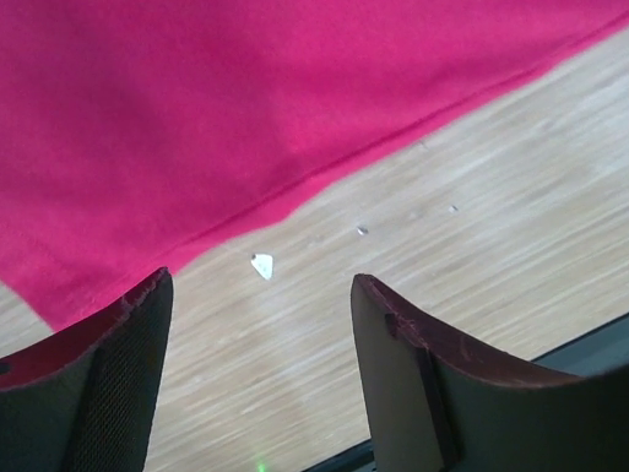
Query: Relative to the cloth at (115,98), is the small white tag at (263,261) on the left or the right in the image?
Result: right
Query: If the robot picked up the cloth at (115,98), which way would it have to carry it in the image to reach the small white tag at (263,261), down or up?
Result: down
